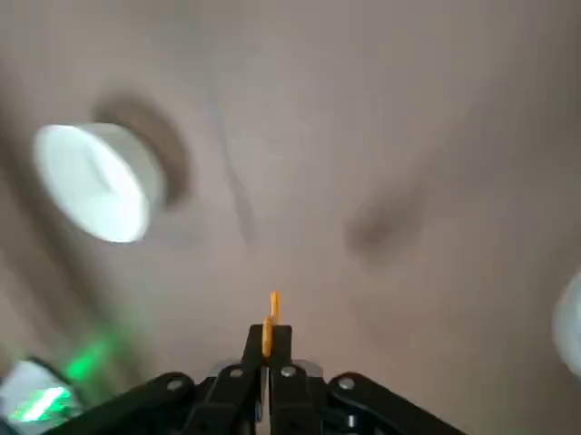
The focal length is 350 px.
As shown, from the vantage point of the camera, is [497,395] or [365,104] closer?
[365,104]

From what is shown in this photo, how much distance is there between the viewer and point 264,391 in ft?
0.409

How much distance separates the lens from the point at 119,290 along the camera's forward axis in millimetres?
491

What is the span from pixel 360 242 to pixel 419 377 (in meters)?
0.167

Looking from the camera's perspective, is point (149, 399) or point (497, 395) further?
point (497, 395)

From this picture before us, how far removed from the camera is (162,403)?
0.310ft

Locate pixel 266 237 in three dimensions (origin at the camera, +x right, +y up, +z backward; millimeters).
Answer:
(-24, -18, -331)

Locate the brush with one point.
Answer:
[270, 318]

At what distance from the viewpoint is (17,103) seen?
0.365 metres

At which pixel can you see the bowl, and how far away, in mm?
(90,181), 360 mm

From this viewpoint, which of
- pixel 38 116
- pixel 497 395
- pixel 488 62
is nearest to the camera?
pixel 488 62

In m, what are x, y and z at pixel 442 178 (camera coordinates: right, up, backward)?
(0.103, 0.027, -0.239)

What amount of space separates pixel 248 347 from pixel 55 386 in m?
0.944

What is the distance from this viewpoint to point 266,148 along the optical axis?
0.919 ft

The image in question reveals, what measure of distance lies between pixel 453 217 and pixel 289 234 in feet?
0.449

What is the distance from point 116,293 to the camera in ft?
1.635

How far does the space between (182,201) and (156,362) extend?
35.3cm

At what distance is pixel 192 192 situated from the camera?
33.6cm

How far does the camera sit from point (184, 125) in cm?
29.8
